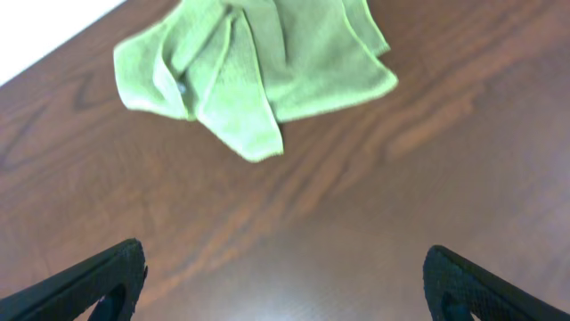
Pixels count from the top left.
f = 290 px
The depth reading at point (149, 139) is thirty-four centimetres.
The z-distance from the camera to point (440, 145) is twenty-eight centimetres.
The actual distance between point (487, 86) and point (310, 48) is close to eighteen centimetres.
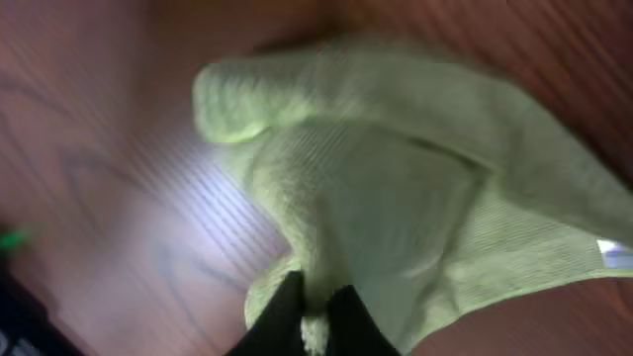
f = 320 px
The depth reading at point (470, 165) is nineteen centimetres.
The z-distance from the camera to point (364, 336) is six centimetres.
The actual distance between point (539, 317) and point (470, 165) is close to twelve centimetres.
